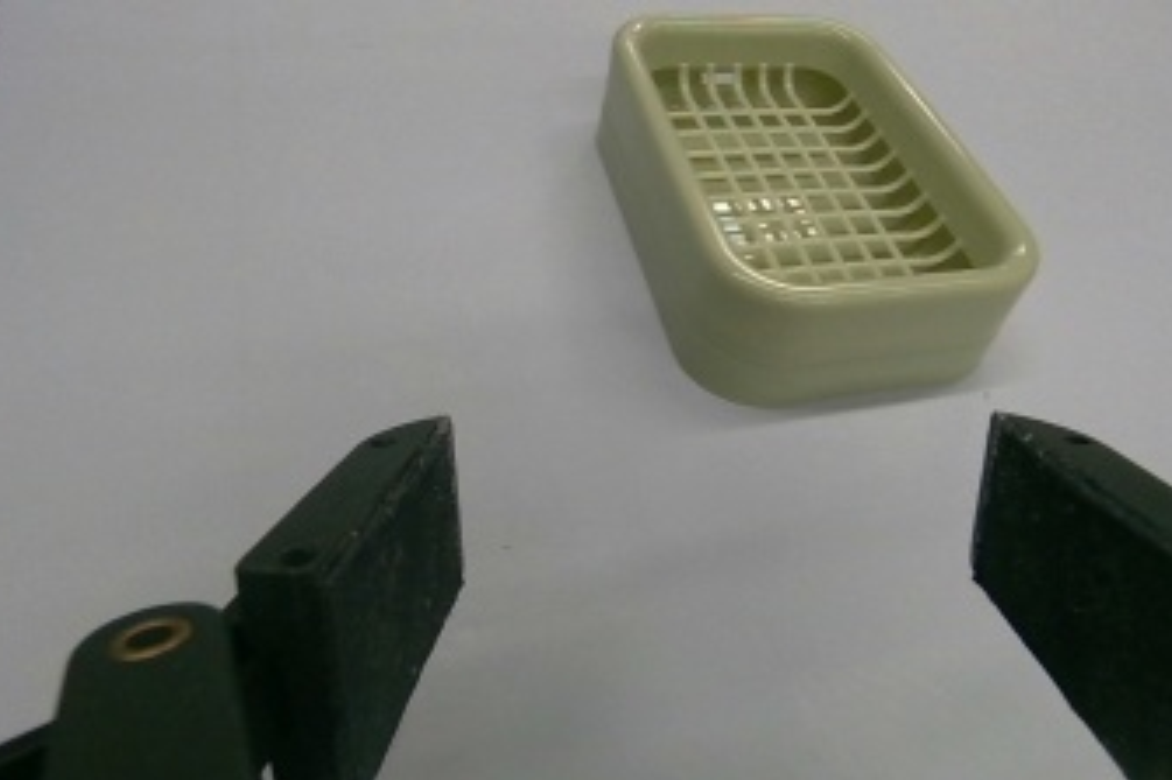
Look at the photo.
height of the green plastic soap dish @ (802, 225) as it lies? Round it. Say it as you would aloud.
three centimetres
